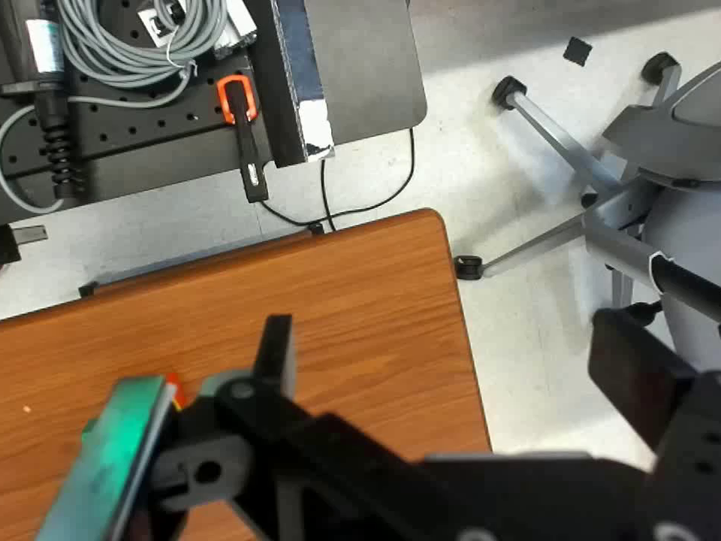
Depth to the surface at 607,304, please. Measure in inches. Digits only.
55.4
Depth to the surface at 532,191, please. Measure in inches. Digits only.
51.3
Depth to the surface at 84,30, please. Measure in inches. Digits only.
17.0
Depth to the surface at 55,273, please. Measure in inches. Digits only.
46.0
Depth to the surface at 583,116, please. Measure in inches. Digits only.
50.8
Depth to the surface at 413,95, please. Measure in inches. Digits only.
20.2
